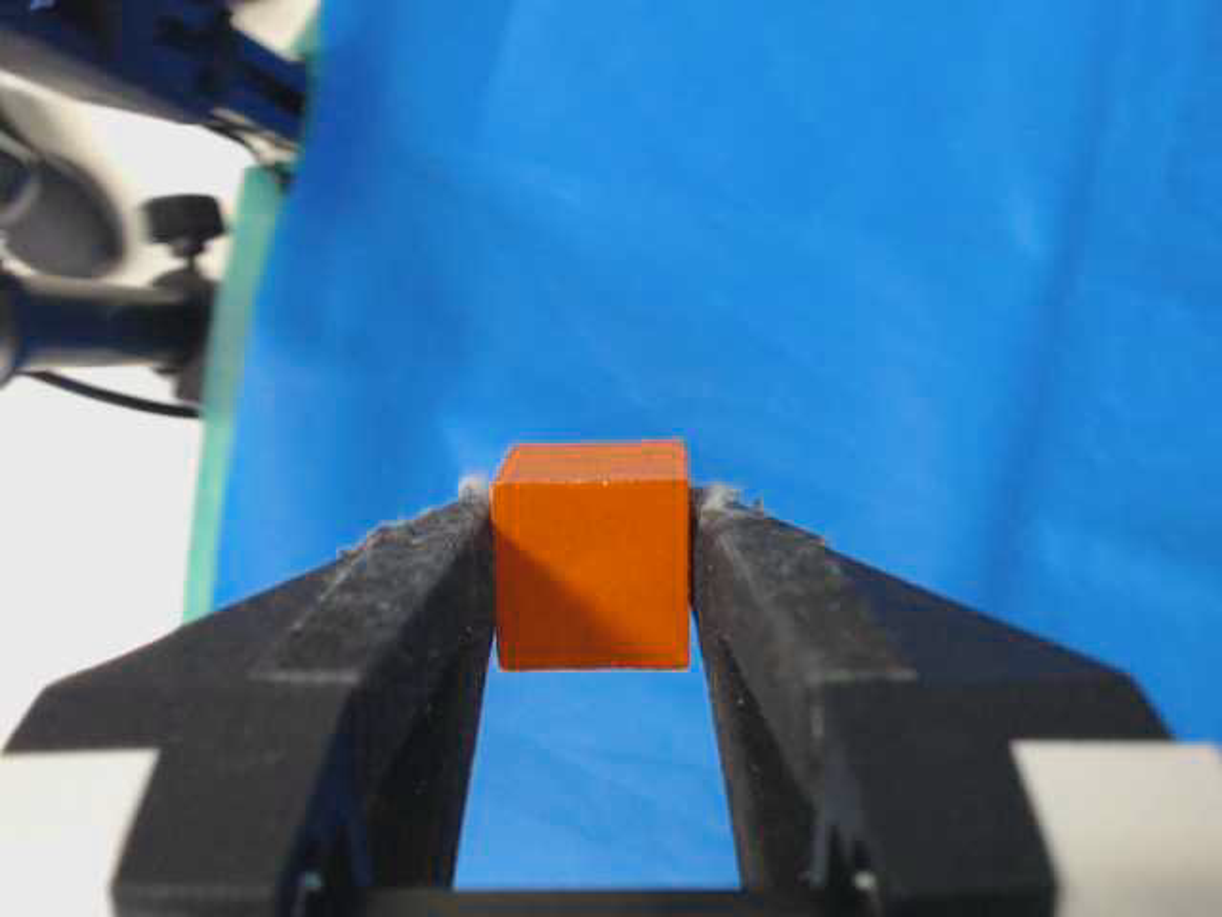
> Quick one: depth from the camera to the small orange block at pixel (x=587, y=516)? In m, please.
0.152m.
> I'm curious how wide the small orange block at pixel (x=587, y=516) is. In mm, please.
24mm.
